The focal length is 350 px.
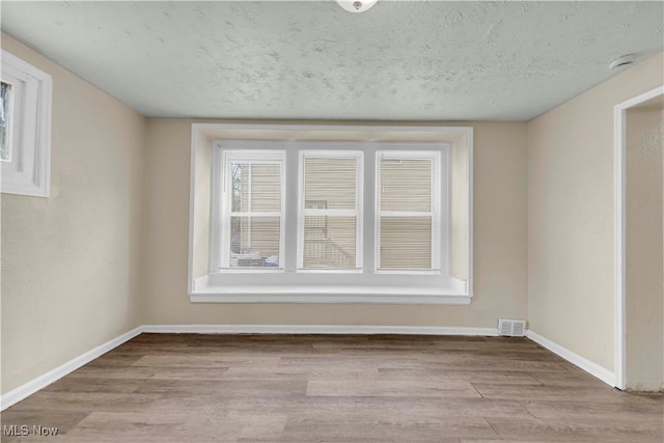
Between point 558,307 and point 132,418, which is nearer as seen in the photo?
point 132,418

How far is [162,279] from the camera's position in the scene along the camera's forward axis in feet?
12.1

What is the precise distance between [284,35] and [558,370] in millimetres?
3190

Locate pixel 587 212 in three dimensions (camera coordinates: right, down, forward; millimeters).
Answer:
(2074, -76, 2842)

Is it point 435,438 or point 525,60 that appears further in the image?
point 525,60

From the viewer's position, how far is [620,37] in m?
2.04

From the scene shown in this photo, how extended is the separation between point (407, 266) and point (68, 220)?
10.8 ft

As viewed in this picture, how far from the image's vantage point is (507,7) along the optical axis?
1789mm

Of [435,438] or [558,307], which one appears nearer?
[435,438]

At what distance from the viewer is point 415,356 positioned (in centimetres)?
306

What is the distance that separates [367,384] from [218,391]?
104 cm

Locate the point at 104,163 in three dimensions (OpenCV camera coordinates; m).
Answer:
(-1.99, -0.51, 3.06)

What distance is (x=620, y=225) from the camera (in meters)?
2.47

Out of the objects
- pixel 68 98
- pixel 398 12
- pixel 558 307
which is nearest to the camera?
pixel 398 12

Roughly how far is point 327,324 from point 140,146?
8.80ft

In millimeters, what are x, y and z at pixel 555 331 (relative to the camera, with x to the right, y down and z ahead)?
(2067, 1017, 3240)

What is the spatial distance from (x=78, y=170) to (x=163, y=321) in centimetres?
174

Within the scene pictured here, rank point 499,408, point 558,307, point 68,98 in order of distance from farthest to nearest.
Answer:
point 558,307, point 68,98, point 499,408

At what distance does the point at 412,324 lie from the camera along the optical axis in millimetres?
3705

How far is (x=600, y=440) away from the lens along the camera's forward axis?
1903 mm

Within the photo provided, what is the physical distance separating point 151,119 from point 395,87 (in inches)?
102

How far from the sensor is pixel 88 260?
2.87 meters

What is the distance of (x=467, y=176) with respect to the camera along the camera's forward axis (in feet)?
12.2
